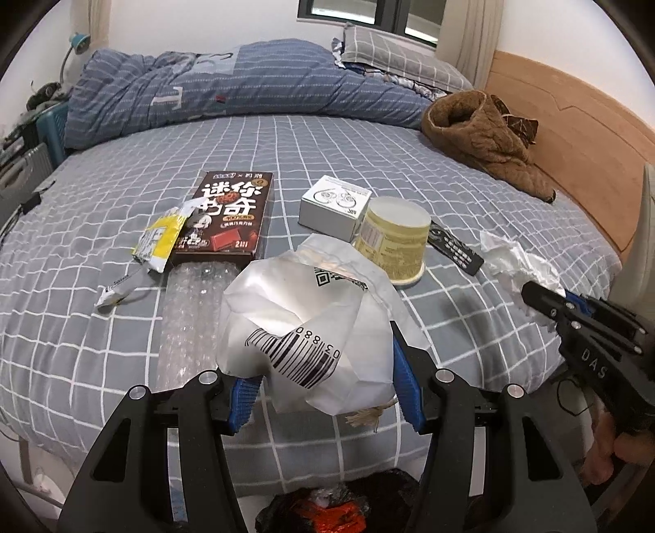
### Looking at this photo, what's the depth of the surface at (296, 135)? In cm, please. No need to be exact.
~61 cm

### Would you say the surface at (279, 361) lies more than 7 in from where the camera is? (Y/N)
N

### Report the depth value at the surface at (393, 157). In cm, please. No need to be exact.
~56 cm

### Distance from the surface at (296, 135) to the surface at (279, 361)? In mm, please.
~665 mm

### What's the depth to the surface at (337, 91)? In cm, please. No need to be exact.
~72 cm

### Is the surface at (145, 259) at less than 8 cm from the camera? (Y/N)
N

